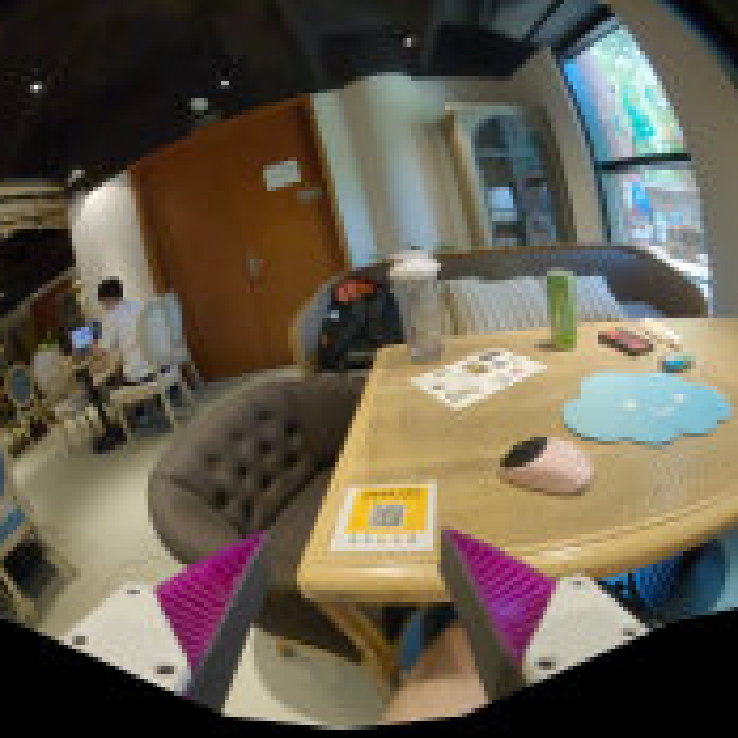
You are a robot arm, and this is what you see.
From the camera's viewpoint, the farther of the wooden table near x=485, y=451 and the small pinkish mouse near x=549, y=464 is the wooden table.
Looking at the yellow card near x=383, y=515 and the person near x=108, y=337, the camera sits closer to the yellow card.
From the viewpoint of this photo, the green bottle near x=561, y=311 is 0.65 m away.
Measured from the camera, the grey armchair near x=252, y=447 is 0.81 m away.
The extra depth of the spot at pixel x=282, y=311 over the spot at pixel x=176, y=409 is 0.54 m.
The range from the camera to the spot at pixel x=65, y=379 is 2.40 m.
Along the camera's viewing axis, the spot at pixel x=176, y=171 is 2.92 m out.
